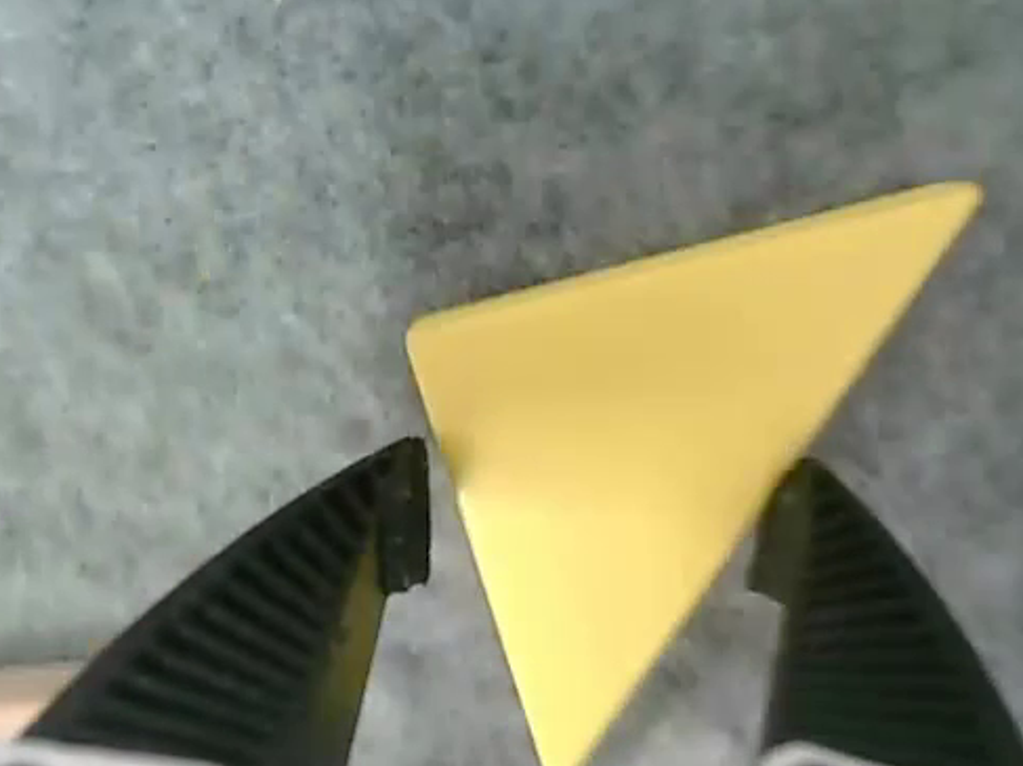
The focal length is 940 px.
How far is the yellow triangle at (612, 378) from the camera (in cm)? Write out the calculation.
Physical span: about 4.2 cm
Endpoints: (499, 298), (770, 490)
Span in pixels = sqrt((770 - 499)^2 + (490 - 298)^2) = 332 px
Depth = focal length * physical span / span in pixels = 940 * 4.2 / 332 = 11.9 cm
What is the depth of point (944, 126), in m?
0.116
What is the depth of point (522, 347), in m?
0.118
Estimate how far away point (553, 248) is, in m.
0.124
